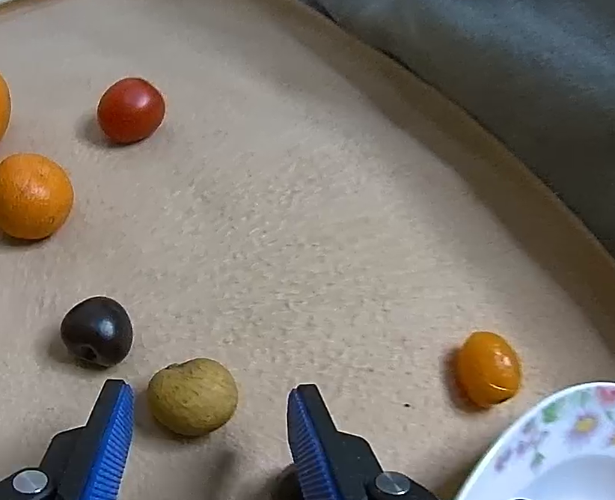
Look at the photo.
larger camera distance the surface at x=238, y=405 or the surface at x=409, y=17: The surface at x=409, y=17
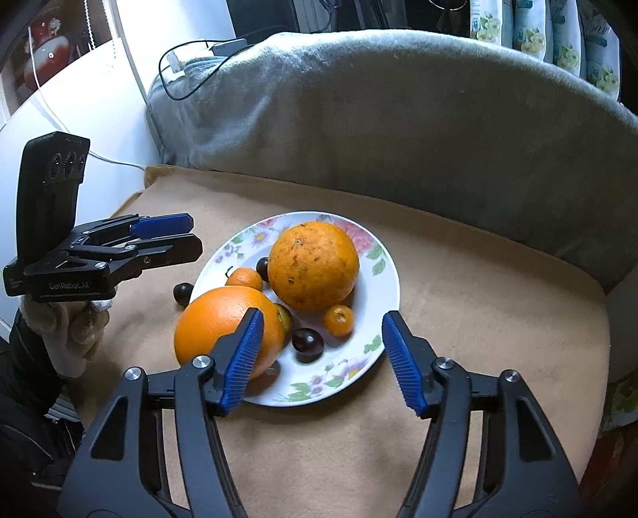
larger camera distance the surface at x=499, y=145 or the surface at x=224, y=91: The surface at x=224, y=91
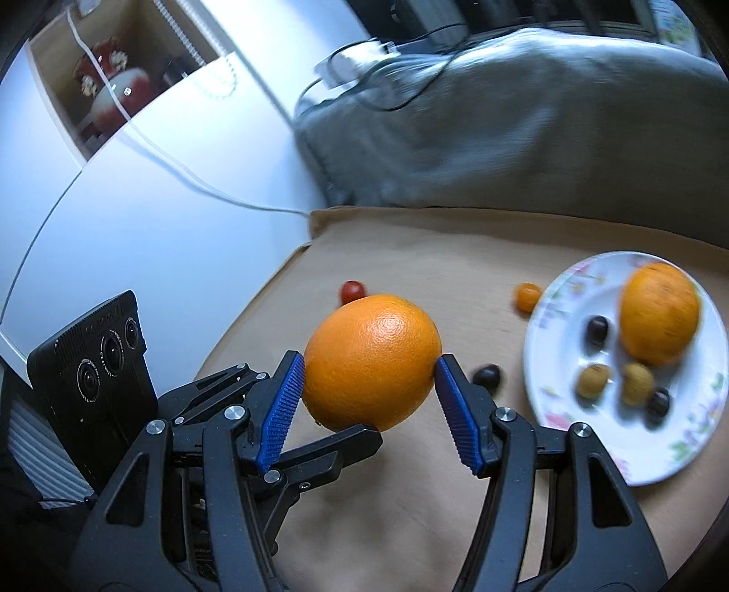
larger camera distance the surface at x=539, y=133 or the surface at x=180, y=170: The surface at x=180, y=170
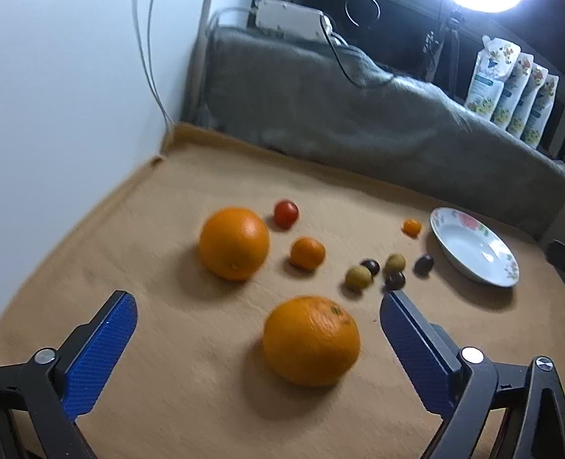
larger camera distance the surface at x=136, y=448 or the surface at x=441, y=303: The surface at x=441, y=303
